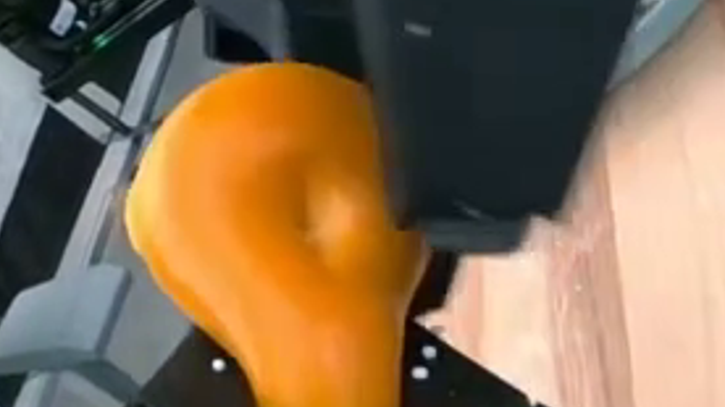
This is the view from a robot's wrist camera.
Q1. distance from camera to point x=337, y=150 in mm? A rough figure will do.
A1. 95

Q2. Depth check: is point x=43, y=9 in front of point x=492, y=30 from the camera's point of view?
A2. no

Q3. From this vantage point, how far off is point x=594, y=363 in mm? A rough figure will do.
A3. 252

Q4. Estimate how far from the lens point x=466, y=405 is. [mm] A rough figure will do.
A4. 77

Q5. How do point x=214, y=326 and point x=119, y=40 compare, which is closer to the camera?
A5. point x=214, y=326

Q6. If you measured straight from point x=43, y=9 to point x=492, y=30 with a ruler, what would you get in mm? A rough figure will do.
A6. 642

